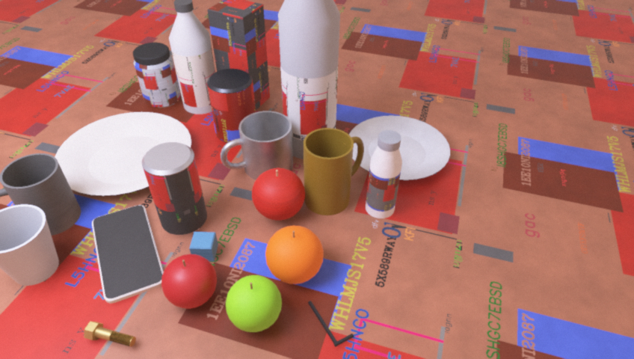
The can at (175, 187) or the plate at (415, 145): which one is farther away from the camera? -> plate
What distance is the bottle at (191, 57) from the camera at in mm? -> 809
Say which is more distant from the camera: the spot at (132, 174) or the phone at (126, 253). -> spot at (132, 174)
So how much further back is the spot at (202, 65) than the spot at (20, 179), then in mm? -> 169
